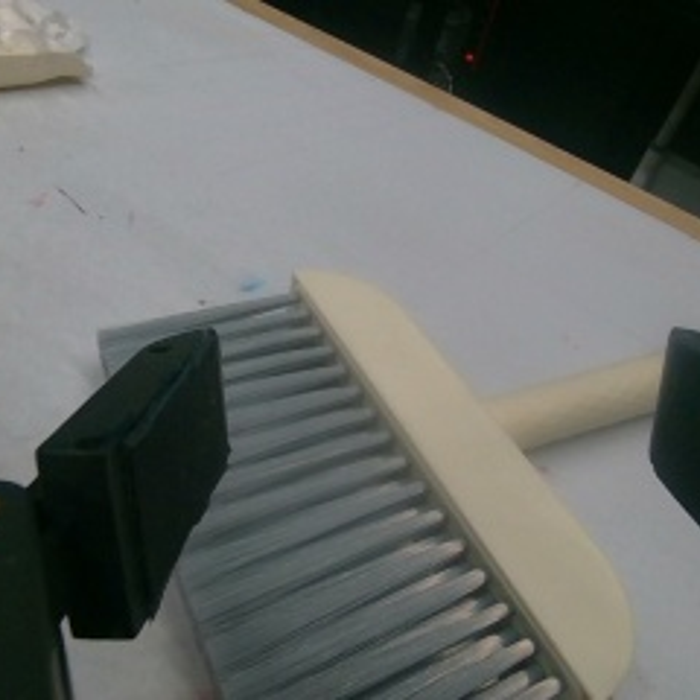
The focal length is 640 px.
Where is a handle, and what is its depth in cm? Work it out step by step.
Location: (602, 398)
Endpoints: (572, 378), (587, 429)
Span in pixels = sqrt((587 - 572)**2 + (429 - 378)**2) = 53 px
Physical span ~ 1.8 cm
Depth = focal length * physical span / span in pixels = 640 * 1.8 / 53 = 21.7 cm
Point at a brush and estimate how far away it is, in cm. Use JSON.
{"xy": [398, 576], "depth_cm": 15.4}
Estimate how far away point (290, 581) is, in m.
0.149
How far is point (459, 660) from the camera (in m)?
0.143
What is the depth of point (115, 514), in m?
0.067
